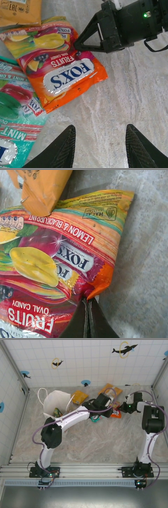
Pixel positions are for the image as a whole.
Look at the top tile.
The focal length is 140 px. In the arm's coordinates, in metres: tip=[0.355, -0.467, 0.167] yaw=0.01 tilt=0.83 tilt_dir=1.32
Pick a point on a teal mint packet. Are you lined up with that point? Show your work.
Teal mint packet: at (8, 122)
Spot straight below the gripper: (76, 130)
Offset right in the image ≈ -0.099 m
Offset up in the image ≈ 0.011 m
Image right, in the arm's axes = (cos(yaw), sin(yaw)) = (cos(0.01), sin(0.01)) = (1.000, 0.010)
Image up, in the arm's axes = (-sin(yaw), cos(yaw)) = (-0.010, 1.000)
Move = offset right × image right + offset up × image up = -0.099 × (1.000, 0.010) + 0.011 × (-0.010, 1.000) = (-0.099, 0.010) m
Target = tip + move = (0.355, -0.467) + (-0.099, 0.010) = (0.256, -0.457) m
Distance to move = √((-0.099)² + 0.010²) = 0.100 m
Lined up (within 0.02 m)? 0.100 ≥ 0.02, so no
